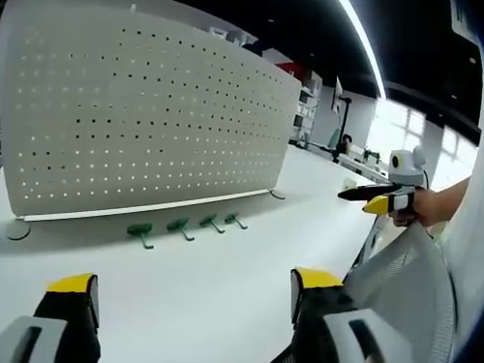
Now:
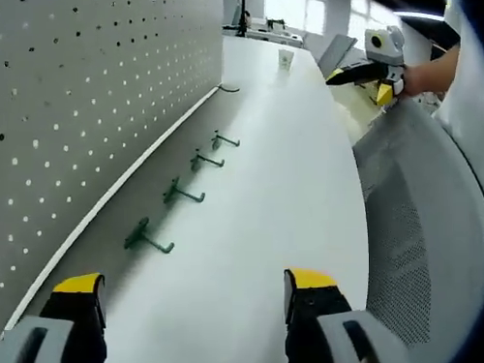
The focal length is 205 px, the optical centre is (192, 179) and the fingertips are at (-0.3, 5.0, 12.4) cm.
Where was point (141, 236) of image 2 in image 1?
[139, 233]
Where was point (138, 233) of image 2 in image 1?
[139, 231]
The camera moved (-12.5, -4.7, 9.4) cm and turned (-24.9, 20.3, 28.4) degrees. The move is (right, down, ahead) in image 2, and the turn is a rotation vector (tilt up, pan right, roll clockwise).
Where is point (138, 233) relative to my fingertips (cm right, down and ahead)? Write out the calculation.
Match in image 1: (139, 231)
Lens distortion: small
With the camera's turn undone = (139, 231) rotated by (24.9, -20.3, -28.4) degrees = (71, 185)
Shift in x = 71 − 138 = -67 px
Pixels from centre = 71 − 192 = -121 px
Depth = (focal length × move right − pixels from centre × move ahead) ÷ shift = (205 × (-12.5) − (-121) × 9.4) ÷ (-67) = (-2562.5 − (-1137.4)) ÷ (-67) = -1425.1 ÷ (-67) = 21.3 cm
Right of the camera ≈ -5.9 cm
Down from the camera ≈ 5.8 cm
Offset = (right, down, depth) − fingertips = (-5.9, 5.8, 21.3) − (-0.3, 5.0, 12.4) = (-5.6, 0.8, 8.9) cm
Between the fingers? no
